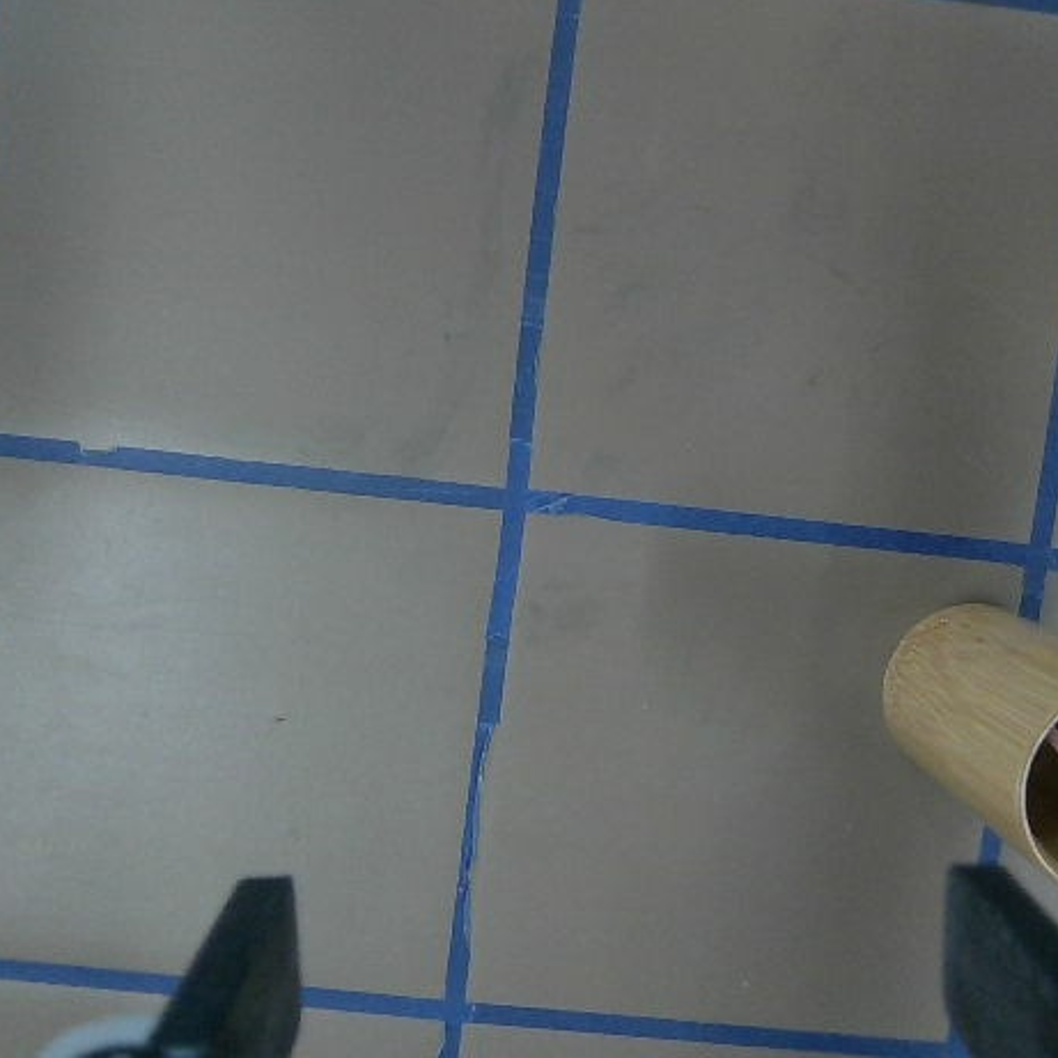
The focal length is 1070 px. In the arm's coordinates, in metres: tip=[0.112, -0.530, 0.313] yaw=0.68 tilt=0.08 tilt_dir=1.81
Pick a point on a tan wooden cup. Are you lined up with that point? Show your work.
Tan wooden cup: at (976, 689)
Spot straight below the gripper: (539, 611)
Offset right in the picture ≈ 0.164 m
Offset up in the picture ≈ -0.025 m
Picture right, in the arm's axes = (cos(yaw), sin(yaw)) = (cos(0.68), sin(0.68)) = (0.778, 0.629)
Picture up, in the arm's axes = (-sin(yaw), cos(yaw)) = (-0.629, 0.778)
Move = offset right × picture right + offset up × picture up = 0.164 × (0.778, 0.629) + (-0.025) × (-0.629, 0.778) = (0.143, 0.084) m
Goal = tip + move = (0.112, -0.530) + (0.143, 0.084) = (0.255, -0.446) m
Length of the move = √(0.143² + 0.084²) = 0.166 m
Lined up (within 0.02 m)? 0.166 ≥ 0.02, so no
